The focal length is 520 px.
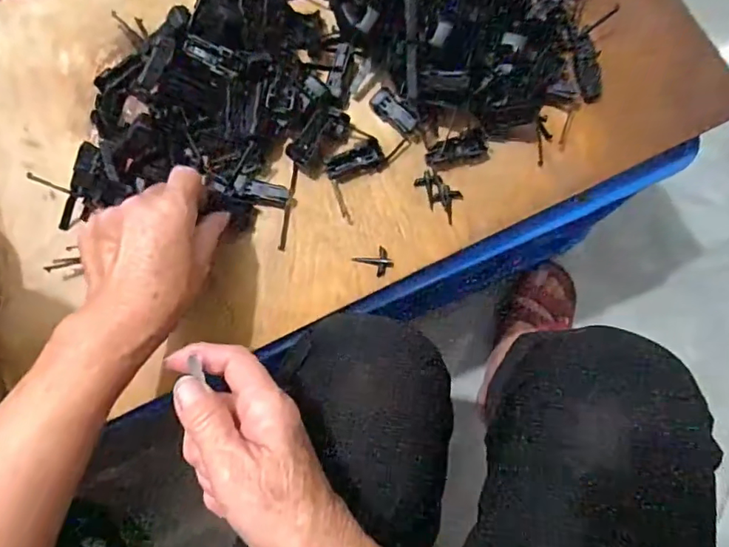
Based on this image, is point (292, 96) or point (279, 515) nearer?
point (279, 515)

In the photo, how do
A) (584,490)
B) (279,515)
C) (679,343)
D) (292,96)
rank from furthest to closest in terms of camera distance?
(679,343) > (292,96) > (584,490) > (279,515)

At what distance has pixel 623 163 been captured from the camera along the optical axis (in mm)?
419

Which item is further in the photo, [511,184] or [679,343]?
[679,343]

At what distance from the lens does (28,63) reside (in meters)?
0.463

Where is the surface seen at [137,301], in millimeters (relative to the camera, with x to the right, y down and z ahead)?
(-139, 17, 317)

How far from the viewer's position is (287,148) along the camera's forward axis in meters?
0.421

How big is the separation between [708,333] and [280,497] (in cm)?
71.1

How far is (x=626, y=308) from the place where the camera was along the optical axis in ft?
2.449

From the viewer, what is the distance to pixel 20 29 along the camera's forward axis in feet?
1.541

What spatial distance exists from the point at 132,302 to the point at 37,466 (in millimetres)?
99

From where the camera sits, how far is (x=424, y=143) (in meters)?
0.426

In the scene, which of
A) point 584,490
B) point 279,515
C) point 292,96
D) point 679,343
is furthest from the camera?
point 679,343

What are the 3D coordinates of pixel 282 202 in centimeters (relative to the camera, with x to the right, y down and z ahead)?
(-6.8, -5.8, 42.7)

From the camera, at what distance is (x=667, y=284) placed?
28.72 inches

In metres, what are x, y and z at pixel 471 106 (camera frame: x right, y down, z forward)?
(0.086, -0.135, 0.417)

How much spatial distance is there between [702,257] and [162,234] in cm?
74.8

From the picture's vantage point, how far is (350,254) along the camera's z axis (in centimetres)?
42.1

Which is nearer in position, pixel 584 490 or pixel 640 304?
pixel 584 490

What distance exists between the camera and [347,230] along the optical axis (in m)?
0.426

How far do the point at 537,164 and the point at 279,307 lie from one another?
9.42 inches

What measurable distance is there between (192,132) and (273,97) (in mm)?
72

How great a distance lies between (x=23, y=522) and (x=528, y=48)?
0.449m
